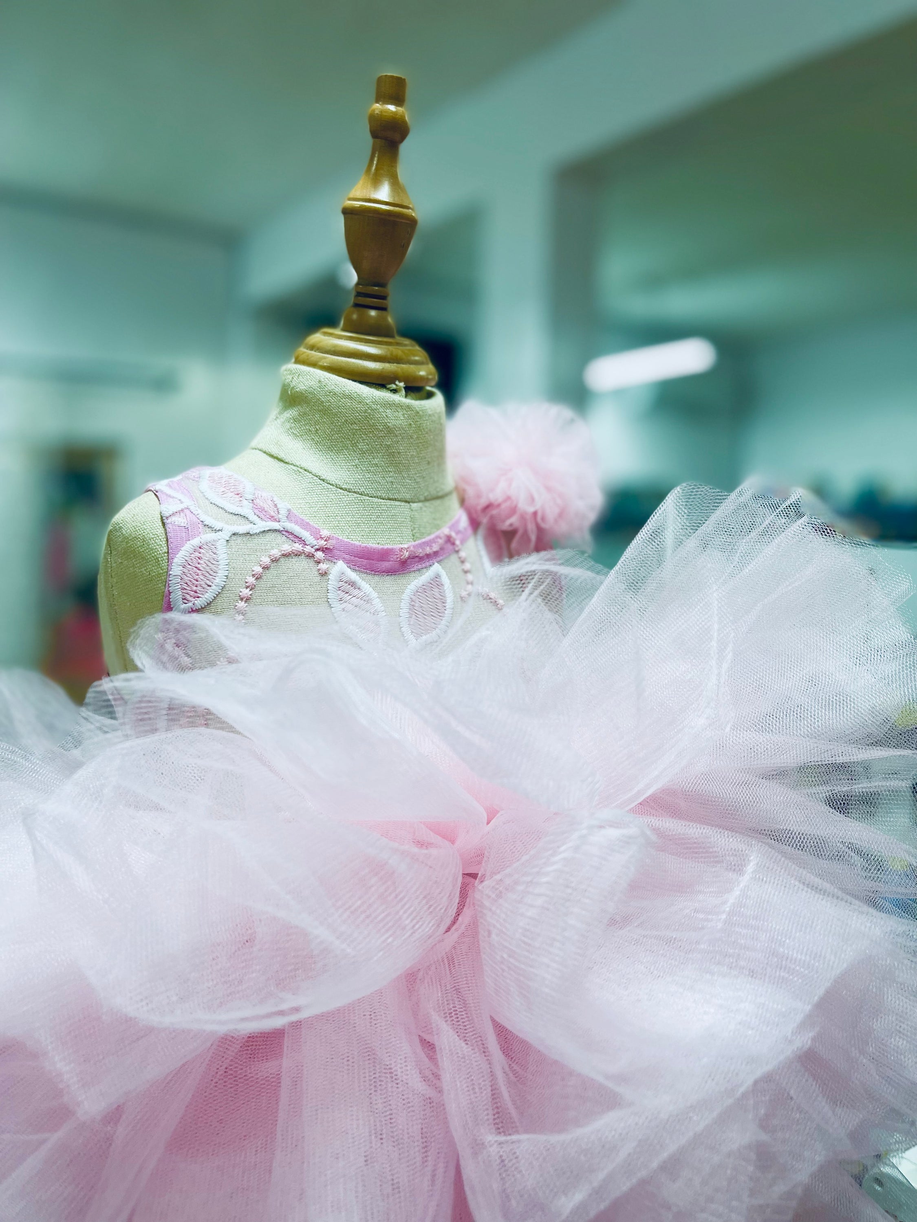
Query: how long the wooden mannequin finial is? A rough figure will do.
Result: 168 mm
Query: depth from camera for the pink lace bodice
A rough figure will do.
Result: 761 mm
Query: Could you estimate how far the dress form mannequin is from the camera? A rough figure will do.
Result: 789 mm
